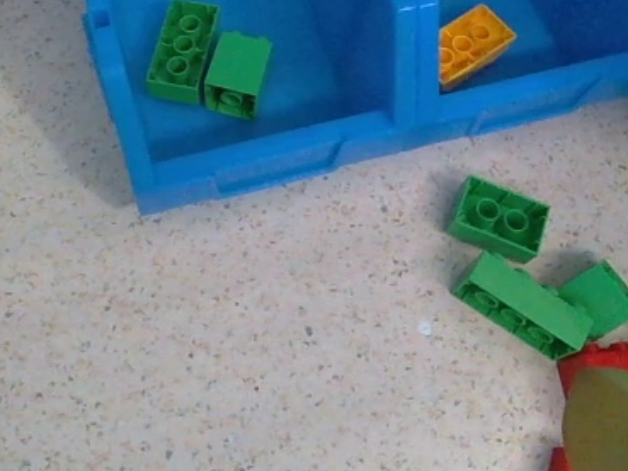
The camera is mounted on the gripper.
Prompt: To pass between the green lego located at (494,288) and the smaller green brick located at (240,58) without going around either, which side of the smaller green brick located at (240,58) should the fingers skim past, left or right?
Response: right

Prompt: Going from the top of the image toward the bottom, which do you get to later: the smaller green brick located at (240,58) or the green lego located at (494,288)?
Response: the green lego

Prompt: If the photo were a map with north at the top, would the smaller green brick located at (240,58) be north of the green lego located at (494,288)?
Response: yes

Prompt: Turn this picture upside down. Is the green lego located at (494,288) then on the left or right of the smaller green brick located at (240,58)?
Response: left

